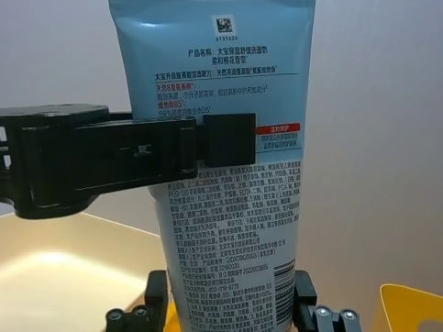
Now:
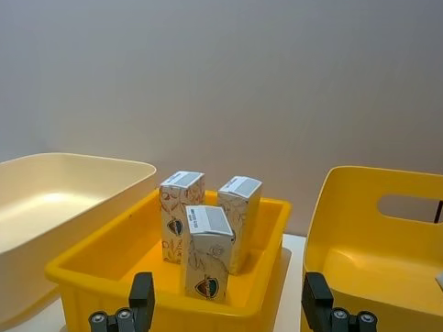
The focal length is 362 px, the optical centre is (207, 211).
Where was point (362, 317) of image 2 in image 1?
on the gripper
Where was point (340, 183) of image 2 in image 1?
[386, 302]
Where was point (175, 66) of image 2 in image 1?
hidden
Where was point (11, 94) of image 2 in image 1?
hidden
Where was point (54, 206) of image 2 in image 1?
[53, 271]
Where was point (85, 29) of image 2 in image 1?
[127, 90]
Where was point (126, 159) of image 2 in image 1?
[143, 229]
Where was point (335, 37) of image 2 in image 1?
[397, 154]
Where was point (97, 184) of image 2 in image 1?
[105, 251]
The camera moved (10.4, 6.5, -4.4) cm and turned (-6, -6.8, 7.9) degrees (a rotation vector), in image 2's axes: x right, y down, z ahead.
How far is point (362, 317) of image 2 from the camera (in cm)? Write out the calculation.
In image 1: it moves with the camera, so can't triangulate
Estimated depth ≈ 14.5 cm
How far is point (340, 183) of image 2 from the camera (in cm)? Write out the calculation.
In image 1: (386, 302)
Lens distortion: small
Without the rotation = (386, 302) rotated by (6, 6.8, -7.9) degrees = (448, 238)
Shift in x = 448 - 340 = 108 px
Pixels from centre = 448 - 207 = 241 px
Depth = (focal length × move right - pixels from centre × move ahead) / shift = (362 × 10.4 - 241 × (-4.4)) / 108 = (3764.8 - (-1060.4)) / 108 = 4825.2 / 108 = 44.7 cm
